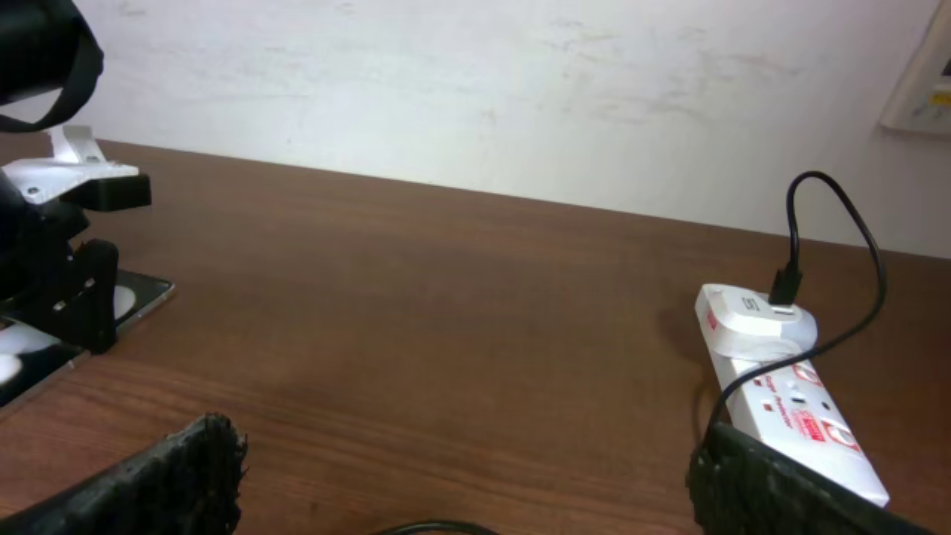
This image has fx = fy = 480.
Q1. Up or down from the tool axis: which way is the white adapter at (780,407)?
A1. Down

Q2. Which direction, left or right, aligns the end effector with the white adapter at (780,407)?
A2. Right

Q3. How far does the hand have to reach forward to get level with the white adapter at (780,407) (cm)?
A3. ~16.8 centimeters

